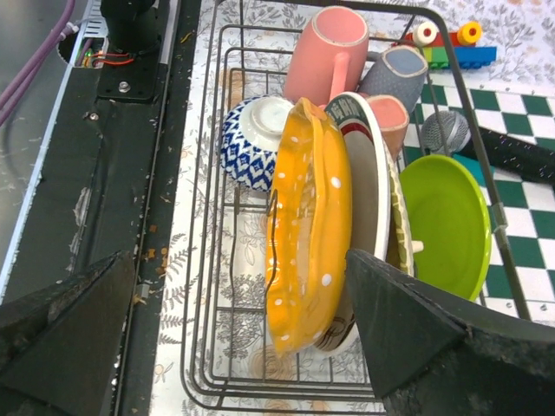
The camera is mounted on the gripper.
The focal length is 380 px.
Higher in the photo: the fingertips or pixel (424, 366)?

The fingertips.

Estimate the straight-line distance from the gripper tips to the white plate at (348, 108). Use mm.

Roughly 176 mm.

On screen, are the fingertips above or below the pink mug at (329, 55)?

Below.

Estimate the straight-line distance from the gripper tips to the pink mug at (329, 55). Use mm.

Roughly 289 mm.

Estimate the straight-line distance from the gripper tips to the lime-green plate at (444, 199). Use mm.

Roughly 227 mm.

